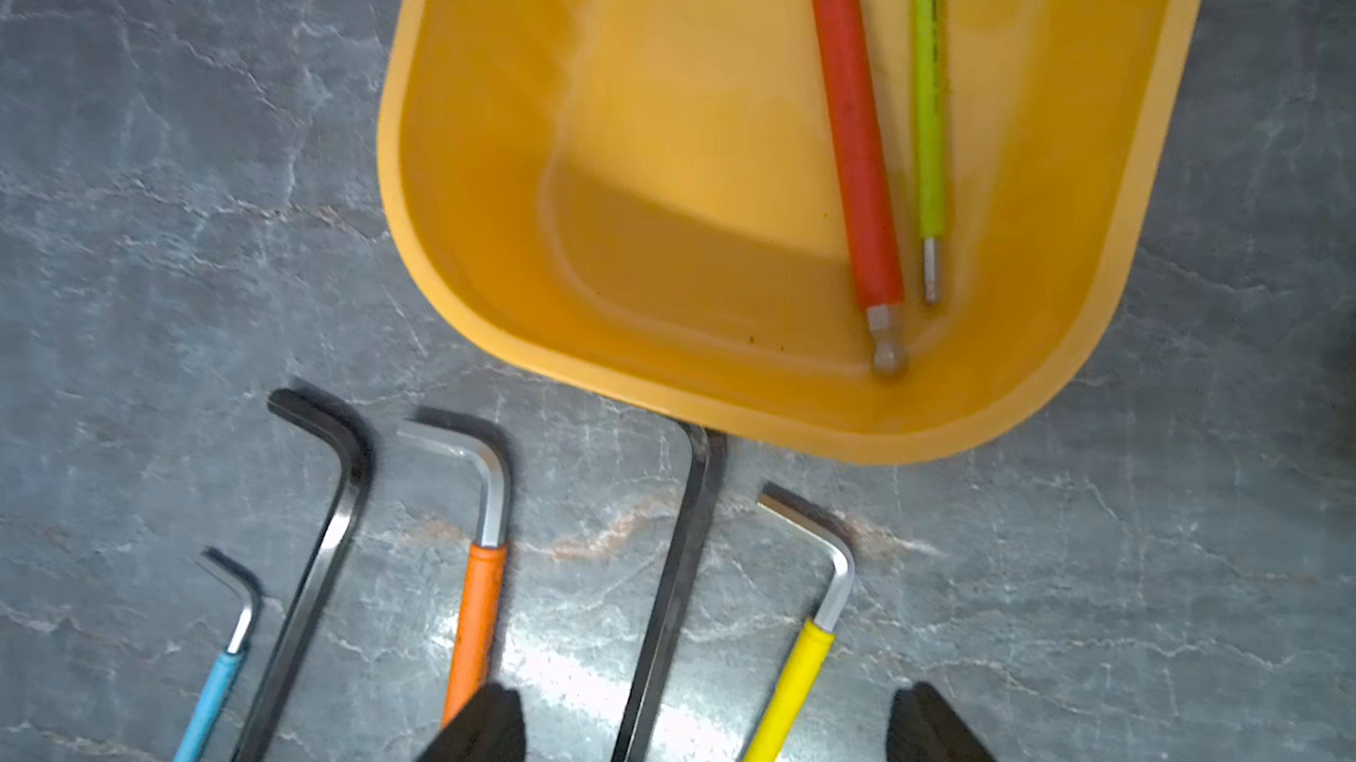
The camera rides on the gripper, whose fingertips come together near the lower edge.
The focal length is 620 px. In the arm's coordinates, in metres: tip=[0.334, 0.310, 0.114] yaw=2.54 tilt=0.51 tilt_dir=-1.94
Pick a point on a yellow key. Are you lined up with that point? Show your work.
Yellow key: pixel (776, 715)
Where the gripper would land: (738, 558)
Error right in the image ≈ 0.012 m
Error up in the image ≈ -0.043 m
Image right, in the arm's axes = (cos(yaw), sin(yaw)) = (cos(2.54), sin(2.54)) = (-0.824, 0.566)
Image up, in the arm's axes = (-sin(yaw), cos(yaw)) = (-0.566, -0.824)
Move = error right · image right + error up · image up = 0.012 · (-0.824, 0.566) + (-0.043) · (-0.566, -0.824) = (0.014, 0.042) m
Goal = tip + move = (0.334, 0.310) + (0.014, 0.042) = (0.348, 0.352) m
Distance to move = √(0.014² + 0.042²) = 0.044 m
Lined up (within 0.02 m)? 0.044 ≥ 0.02, so no
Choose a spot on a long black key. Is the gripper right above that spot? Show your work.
Long black key: pixel (651, 647)
Where the gripper would land: (738, 558)
Error right in the image ≈ -0.027 m
Error up in the image ≈ -0.027 m
Image right, in the arm's axes = (cos(yaw), sin(yaw)) = (cos(2.54), sin(2.54)) = (-0.824, 0.566)
Image up, in the arm's axes = (-sin(yaw), cos(yaw)) = (-0.566, -0.824)
Move = error right · image right + error up · image up = -0.027 · (-0.824, 0.566) + (-0.027) · (-0.566, -0.824) = (0.038, 0.007) m
Goal = tip + move = (0.334, 0.310) + (0.038, 0.007) = (0.372, 0.317) m
Distance to move = √(0.038² + 0.007²) = 0.039 m
Lined up (within 0.02 m)? 0.039 ≥ 0.02, so no
